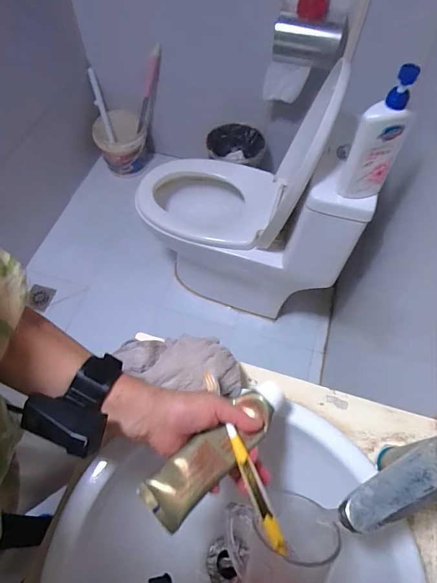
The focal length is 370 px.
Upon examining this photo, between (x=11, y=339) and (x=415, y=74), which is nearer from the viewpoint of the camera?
(x=11, y=339)

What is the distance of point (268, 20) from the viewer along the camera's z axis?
116.0 centimetres

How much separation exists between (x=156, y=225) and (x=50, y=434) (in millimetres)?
863

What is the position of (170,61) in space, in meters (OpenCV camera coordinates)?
(-0.179, -0.867, 1.406)

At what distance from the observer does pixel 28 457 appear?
1.574ft

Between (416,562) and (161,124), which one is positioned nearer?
(416,562)

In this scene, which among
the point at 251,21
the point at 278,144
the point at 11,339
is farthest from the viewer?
the point at 278,144

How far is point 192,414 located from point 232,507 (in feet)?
0.36

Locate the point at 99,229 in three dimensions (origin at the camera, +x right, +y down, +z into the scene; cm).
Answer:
(-50.5, -26.6, 159.2)

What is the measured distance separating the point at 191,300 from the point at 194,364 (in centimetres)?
103.7

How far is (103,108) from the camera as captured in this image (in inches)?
63.78

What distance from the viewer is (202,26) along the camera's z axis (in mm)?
1258

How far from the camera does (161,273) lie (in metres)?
1.52

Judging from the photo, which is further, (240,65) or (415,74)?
(240,65)

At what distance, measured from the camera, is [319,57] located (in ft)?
3.94

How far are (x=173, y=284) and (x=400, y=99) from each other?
3.401ft

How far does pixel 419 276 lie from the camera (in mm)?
1072

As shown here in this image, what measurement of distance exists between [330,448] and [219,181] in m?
1.00

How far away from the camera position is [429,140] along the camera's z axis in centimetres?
85.2

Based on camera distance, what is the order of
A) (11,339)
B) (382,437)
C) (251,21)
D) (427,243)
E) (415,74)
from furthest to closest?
(251,21) → (427,243) → (415,74) → (382,437) → (11,339)

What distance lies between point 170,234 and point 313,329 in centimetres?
63.1

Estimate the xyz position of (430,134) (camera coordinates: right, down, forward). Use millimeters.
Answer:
(477, -355, 843)

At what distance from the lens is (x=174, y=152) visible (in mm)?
1672
